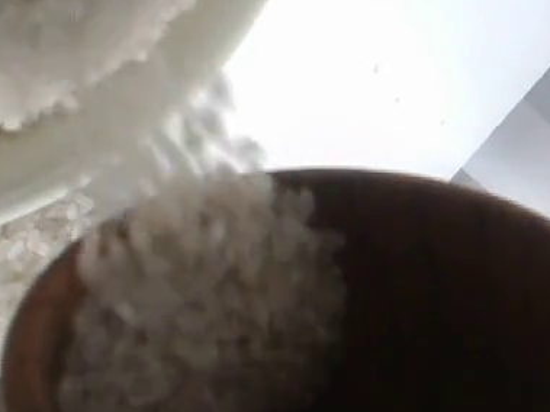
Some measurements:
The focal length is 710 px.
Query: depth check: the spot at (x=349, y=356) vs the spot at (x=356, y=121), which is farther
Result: the spot at (x=356, y=121)
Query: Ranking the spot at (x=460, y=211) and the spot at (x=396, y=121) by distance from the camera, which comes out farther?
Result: the spot at (x=396, y=121)
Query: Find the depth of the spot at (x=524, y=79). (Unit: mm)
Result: 476 mm
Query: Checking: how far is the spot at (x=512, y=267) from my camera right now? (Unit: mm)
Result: 106 mm
